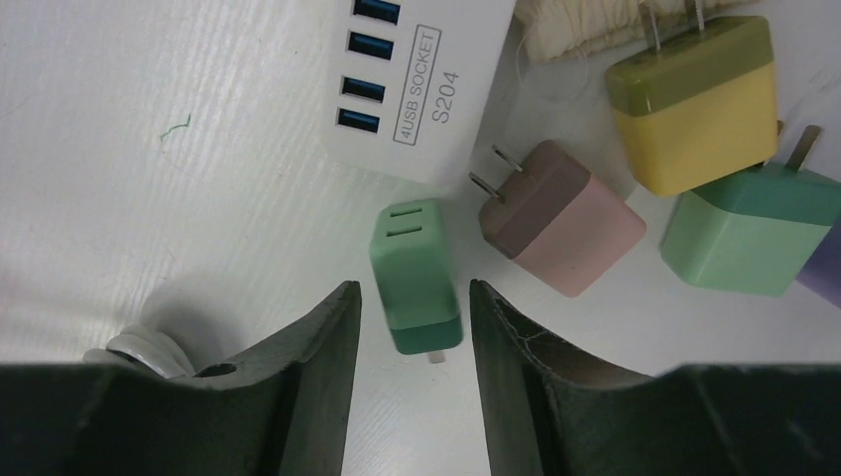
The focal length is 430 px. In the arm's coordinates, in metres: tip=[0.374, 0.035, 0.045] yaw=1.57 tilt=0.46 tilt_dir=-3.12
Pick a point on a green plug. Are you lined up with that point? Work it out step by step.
Green plug: at (412, 262)
Where the gripper would land: (413, 287)
Offset right in the picture ≈ 0.000 m
Offset up in the picture ≈ 0.014 m
Picture right, in the arm's axes = (cos(yaw), sin(yaw)) = (cos(1.57), sin(1.57)) = (0.001, 1.000)
Picture up, in the arm's axes = (-sin(yaw), cos(yaw)) = (-1.000, 0.001)
Move = offset right × picture right + offset up × picture up = 0.000 × (0.001, 1.000) + 0.014 × (-1.000, 0.001) = (-0.014, 0.000) m
Goal = tip + move = (0.374, 0.035) + (-0.014, 0.000) = (0.360, 0.035) m
Distance to move = √((-0.014)² + 0.000²) = 0.014 m
Lined up (within 0.02 m)? 0.014 < 0.02, so yes
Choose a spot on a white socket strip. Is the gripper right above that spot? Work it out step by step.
White socket strip: at (417, 89)
Where the gripper would land: (413, 287)
Offset right in the picture ≈ 0.001 m
Offset up in the picture ≈ 0.066 m
Picture right, in the arm's axes = (cos(yaw), sin(yaw)) = (cos(1.57), sin(1.57)) = (0.001, 1.000)
Picture up, in the arm's axes = (-sin(yaw), cos(yaw)) = (-1.000, 0.001)
Move = offset right × picture right + offset up × picture up = 0.001 × (0.001, 1.000) + 0.066 × (-1.000, 0.001) = (-0.066, 0.001) m
Goal = tip + move = (0.374, 0.035) + (-0.066, 0.001) = (0.308, 0.036) m
Distance to move = √((-0.066)² + 0.001²) = 0.066 m
Lined up (within 0.02 m)? 0.066 ≥ 0.02, so no
